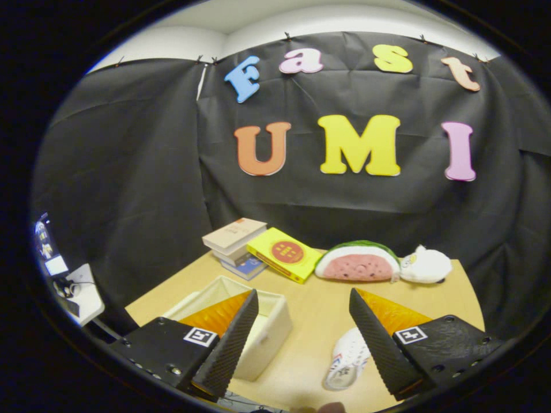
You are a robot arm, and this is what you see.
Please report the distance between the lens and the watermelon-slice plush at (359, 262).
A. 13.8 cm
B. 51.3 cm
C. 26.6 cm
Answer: B
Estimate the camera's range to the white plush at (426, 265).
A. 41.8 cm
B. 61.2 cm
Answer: A
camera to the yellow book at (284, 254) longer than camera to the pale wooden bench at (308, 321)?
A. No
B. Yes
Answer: B
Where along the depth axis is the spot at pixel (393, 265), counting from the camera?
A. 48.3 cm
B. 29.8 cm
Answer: A
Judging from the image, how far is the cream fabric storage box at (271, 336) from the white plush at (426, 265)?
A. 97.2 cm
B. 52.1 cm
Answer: B
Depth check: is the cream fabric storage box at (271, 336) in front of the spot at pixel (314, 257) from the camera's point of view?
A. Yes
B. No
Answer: A
